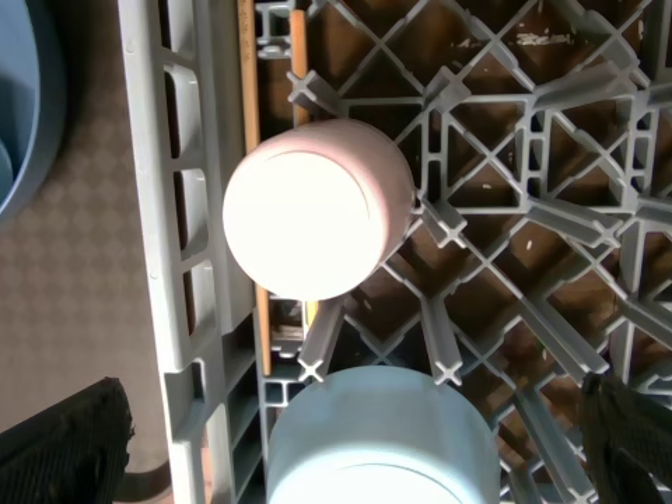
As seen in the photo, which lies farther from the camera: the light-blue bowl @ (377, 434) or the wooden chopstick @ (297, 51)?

The wooden chopstick.

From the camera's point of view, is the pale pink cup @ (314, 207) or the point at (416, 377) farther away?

The point at (416, 377).

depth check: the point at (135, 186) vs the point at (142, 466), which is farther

The point at (142, 466).

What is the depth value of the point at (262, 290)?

25 cm.

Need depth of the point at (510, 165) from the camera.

23 cm.

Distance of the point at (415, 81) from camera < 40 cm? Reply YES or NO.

YES.

